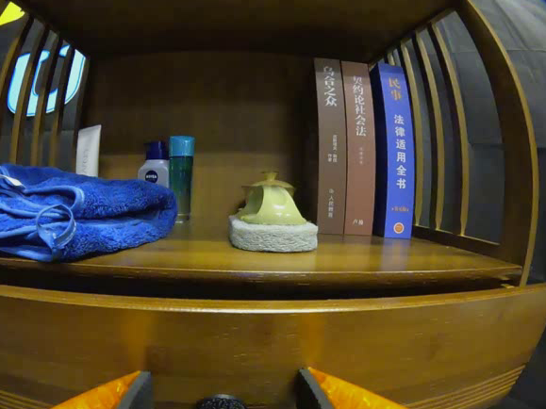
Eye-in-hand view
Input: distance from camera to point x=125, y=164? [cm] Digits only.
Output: 49.1
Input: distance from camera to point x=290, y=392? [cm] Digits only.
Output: 12.8
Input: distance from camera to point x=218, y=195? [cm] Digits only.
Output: 51.5
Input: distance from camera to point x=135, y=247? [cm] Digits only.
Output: 23.1
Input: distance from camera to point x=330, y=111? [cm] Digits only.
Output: 37.6
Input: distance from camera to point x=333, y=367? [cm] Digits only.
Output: 13.3
